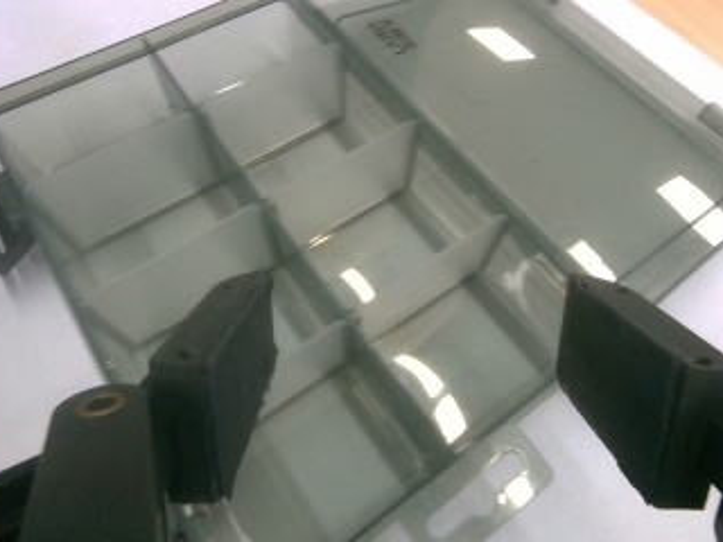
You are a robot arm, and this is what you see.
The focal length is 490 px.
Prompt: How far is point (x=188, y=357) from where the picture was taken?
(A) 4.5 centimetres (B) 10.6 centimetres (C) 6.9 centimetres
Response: (C) 6.9 centimetres

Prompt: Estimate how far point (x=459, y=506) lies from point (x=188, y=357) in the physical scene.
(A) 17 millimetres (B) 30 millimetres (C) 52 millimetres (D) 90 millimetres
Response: (D) 90 millimetres

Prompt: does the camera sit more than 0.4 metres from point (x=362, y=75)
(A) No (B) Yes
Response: (A) No

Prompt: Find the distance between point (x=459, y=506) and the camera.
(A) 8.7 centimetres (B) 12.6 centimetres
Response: (B) 12.6 centimetres

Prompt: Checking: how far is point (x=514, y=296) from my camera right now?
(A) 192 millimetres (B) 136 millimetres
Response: (A) 192 millimetres

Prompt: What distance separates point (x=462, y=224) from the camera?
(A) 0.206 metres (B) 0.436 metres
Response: (A) 0.206 metres

